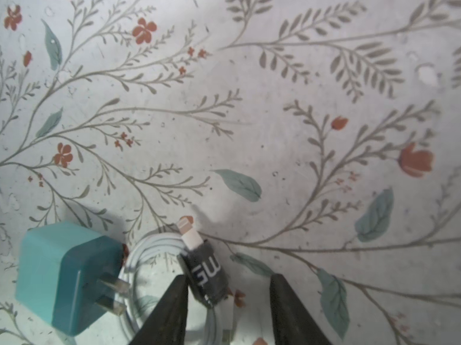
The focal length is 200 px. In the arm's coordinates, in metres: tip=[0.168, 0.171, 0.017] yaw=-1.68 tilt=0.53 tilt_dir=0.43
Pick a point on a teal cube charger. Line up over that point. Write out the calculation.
Teal cube charger: pixel (68, 255)
Going straight down, the gripper lands at: (233, 280)
Gap right in the image ~ -0.078 m
Gap up in the image ~ 0.013 m
Image right, in the arm's axes = (cos(yaw), sin(yaw)) = (cos(-1.68), sin(-1.68)) = (-0.109, -0.994)
Image up, in the arm's axes = (-sin(yaw), cos(yaw)) = (0.994, -0.109)
Move = gap right * image right + gap up * image up = -0.078 * (-0.109, -0.994) + 0.013 * (0.994, -0.109) = (0.021, 0.076) m
New position = tip + move = (0.168, 0.171) + (0.021, 0.076) = (0.189, 0.247) m
Length of the move = sqrt(0.021**2 + 0.076**2) = 0.079 m
Lined up before the move (within 0.02 m)? 0.079 >= 0.02, so no
